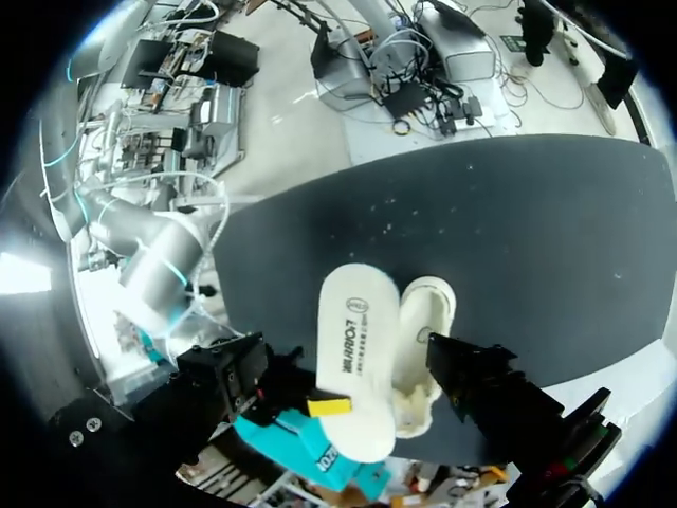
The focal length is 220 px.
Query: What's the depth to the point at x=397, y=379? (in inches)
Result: It's roughly 13.4 in from the lens.
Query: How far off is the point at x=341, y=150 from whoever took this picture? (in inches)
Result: That's 43.4 in.
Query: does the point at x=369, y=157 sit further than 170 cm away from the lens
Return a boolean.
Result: false
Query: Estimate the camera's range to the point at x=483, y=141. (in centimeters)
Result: Estimated at 22.4 cm.
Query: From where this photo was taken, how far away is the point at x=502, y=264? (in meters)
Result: 0.245 m.
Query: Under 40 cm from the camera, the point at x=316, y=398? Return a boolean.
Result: true
